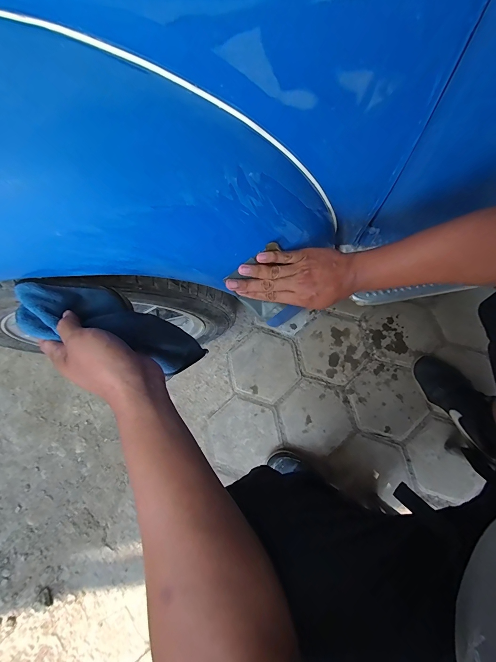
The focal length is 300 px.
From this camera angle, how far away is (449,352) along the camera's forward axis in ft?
2.779

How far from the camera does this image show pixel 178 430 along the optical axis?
0.314 metres

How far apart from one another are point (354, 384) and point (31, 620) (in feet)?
3.527

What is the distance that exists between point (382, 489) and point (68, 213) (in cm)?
88.4

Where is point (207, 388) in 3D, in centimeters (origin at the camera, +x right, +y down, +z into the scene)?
(-12.0, 17.0, 89.3)

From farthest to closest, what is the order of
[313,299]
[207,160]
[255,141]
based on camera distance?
[313,299] → [255,141] → [207,160]

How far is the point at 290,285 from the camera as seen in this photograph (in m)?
0.487

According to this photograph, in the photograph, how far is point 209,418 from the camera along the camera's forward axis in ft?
2.860

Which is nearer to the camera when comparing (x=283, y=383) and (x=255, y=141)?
(x=255, y=141)

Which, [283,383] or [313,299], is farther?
[283,383]

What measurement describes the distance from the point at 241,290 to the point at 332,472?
581 millimetres

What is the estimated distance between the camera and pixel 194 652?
213mm

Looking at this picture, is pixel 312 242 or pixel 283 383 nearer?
pixel 312 242

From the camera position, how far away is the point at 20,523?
862 mm

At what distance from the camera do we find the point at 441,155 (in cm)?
46.5

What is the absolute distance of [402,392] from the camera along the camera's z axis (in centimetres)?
83.8

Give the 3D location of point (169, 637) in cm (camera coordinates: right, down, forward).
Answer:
(-5.8, 22.6, 22.3)

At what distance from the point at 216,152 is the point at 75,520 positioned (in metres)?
1.009

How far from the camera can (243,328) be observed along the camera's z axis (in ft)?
3.011

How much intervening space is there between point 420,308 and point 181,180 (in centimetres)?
80.3

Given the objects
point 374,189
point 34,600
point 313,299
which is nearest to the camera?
point 313,299

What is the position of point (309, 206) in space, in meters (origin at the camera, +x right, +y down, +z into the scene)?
(0.102, -0.206, 0.500)

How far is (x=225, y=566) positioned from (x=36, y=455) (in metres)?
0.916
